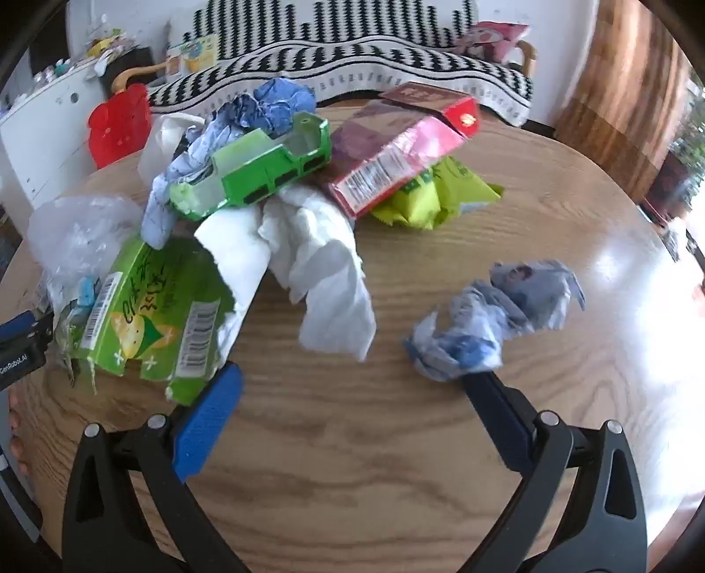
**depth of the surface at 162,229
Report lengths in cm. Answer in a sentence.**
Measured from the camera, the surface at 162,229 is 10.1 cm away.

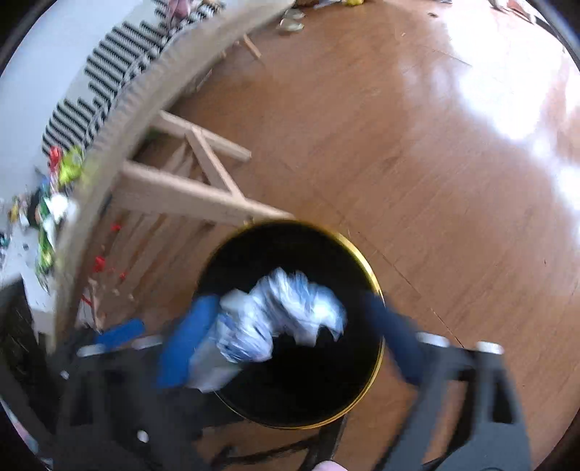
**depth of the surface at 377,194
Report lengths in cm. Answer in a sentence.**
Measured from the camera, the surface at 377,194 is 25.5 cm away.

